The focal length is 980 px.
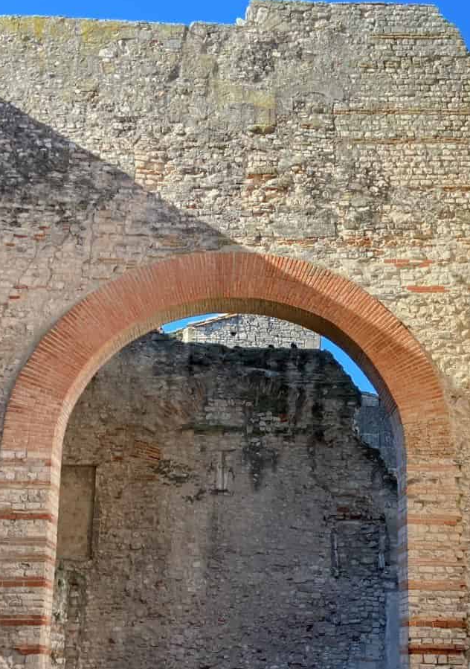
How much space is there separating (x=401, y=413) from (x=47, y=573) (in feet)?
11.5

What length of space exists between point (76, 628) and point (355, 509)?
148 inches

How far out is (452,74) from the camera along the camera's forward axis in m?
10.3

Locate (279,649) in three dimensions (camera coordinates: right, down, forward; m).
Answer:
(0.55, 3.87, 11.84)

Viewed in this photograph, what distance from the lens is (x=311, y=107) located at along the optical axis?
10202 mm

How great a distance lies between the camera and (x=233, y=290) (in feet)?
31.2

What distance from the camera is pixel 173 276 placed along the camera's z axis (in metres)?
9.51

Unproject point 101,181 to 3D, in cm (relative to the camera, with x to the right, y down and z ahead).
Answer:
(-130, -150, 986)

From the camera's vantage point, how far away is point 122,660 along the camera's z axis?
464 inches

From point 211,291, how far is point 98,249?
1.16m

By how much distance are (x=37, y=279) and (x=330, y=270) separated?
9.20 feet

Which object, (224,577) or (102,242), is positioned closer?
(102,242)

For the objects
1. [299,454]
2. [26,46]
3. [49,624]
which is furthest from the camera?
[299,454]

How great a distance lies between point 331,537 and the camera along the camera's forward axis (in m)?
12.3

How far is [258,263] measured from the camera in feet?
31.3

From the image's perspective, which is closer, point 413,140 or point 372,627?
point 413,140

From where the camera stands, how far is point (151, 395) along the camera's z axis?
12.7 m

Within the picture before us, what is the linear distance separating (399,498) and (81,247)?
153 inches

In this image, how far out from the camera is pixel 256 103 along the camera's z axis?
10245 mm

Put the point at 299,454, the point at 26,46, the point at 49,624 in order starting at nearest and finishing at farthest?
the point at 49,624 < the point at 26,46 < the point at 299,454

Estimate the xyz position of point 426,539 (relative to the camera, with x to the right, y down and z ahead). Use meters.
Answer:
(1.73, 1.85, 8.63)

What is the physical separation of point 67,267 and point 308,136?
2.79 metres

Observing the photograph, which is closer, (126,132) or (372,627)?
(126,132)
